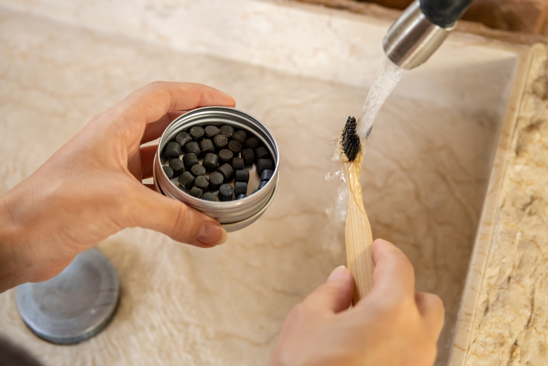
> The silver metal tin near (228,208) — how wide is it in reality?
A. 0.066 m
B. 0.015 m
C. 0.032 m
A. 0.066 m
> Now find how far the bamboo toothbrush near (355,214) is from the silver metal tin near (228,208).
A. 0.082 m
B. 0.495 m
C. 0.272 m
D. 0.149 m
A. 0.082 m
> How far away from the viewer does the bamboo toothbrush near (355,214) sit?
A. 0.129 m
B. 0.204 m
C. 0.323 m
C. 0.323 m
